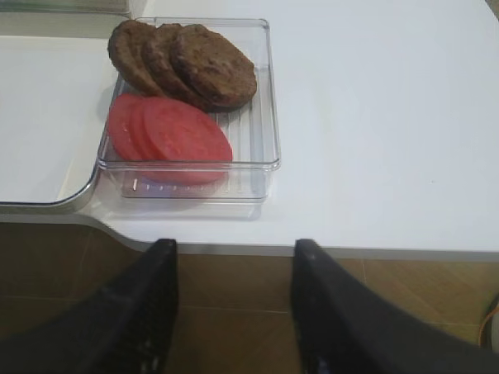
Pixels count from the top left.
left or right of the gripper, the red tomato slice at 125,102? left
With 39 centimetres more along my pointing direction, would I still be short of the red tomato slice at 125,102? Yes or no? no
